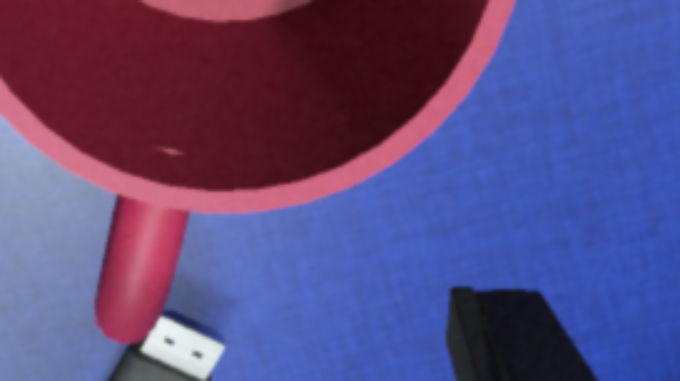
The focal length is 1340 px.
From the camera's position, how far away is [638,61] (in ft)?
0.827

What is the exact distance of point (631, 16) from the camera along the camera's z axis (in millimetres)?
248

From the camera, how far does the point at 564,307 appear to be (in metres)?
0.272

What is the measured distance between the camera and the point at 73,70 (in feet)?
0.611

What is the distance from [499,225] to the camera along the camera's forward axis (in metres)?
0.264

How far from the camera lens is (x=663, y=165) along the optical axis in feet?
0.856

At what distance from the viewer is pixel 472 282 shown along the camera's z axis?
10.56 inches

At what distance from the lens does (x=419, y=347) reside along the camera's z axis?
0.896 ft

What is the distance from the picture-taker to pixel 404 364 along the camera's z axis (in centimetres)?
27.5
